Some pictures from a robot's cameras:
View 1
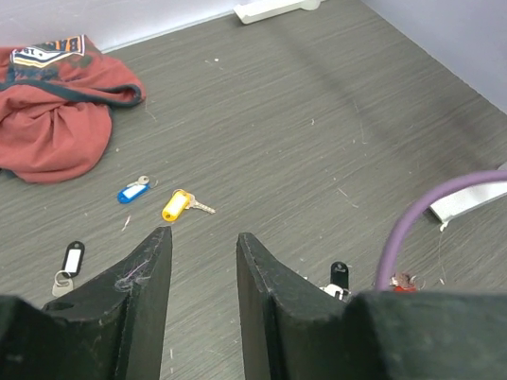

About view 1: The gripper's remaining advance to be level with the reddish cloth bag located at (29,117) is 31.0cm.
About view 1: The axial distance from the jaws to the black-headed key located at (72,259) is 14.5cm.
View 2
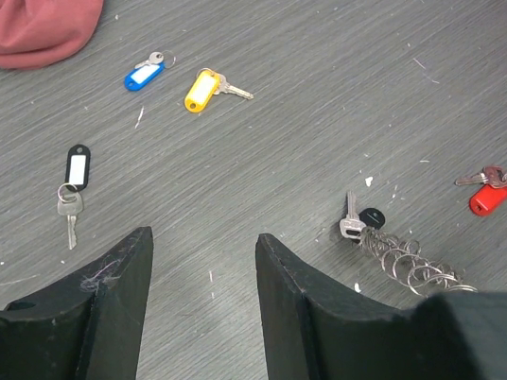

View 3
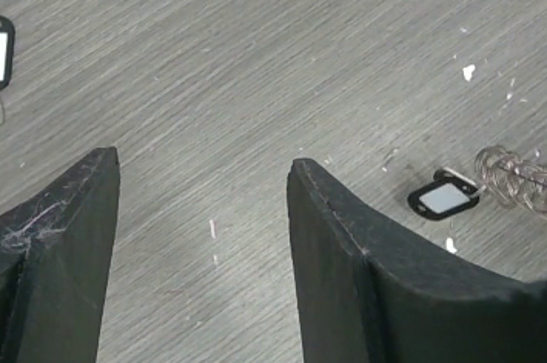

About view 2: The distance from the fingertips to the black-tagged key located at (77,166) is 24.9cm.
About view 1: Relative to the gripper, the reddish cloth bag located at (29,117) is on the left.
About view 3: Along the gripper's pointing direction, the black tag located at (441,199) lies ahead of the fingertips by 8.4cm.
